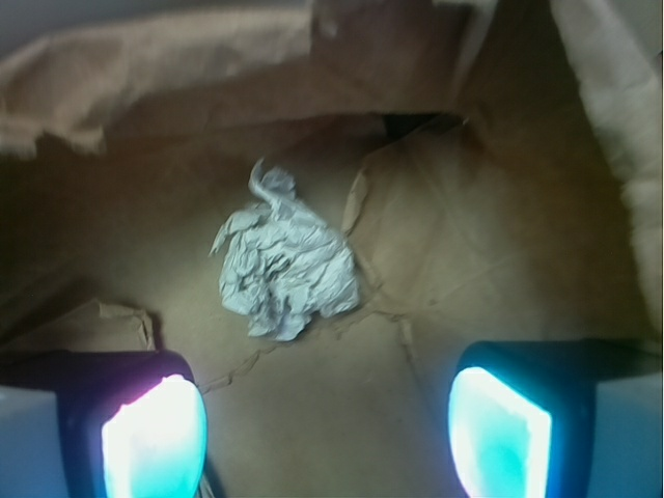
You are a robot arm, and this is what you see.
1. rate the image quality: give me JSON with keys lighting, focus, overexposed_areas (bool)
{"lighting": "dim and uneven", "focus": "slightly soft", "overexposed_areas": true}
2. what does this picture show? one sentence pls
A wrist or gripper camera view of a crumpled piece of whitish paper or tissue lying on creased brown paper, with two glowing gripper fingers at the bottom.
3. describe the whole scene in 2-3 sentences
The camera looks down into what appears to be a brown paper bag with creases and torn edges. A crumpled whitish paper or tissue sits near the middle. Two dark gripper fingers with bright cyan glowing parts come in at the lower left and lower right, the left one with a pink-purple tint.
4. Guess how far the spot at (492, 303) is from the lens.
155mm.
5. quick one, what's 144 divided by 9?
144 divided by 9 is 16.
